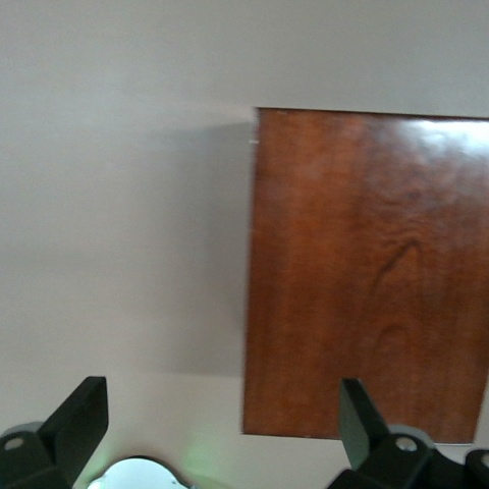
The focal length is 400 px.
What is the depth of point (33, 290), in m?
0.63
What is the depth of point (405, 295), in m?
0.39
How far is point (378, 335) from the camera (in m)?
0.40
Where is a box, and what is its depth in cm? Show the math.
Location: (386, 270)
Endpoints: (385, 416), (400, 115)
Size in pixels = sqrt((400 - 385)**2 + (416 - 115)**2) = 301 px
True size ~ 30.8 cm
Depth = focal length * true size / size in pixels = 400 * 30.8 / 301 = 40.9 cm
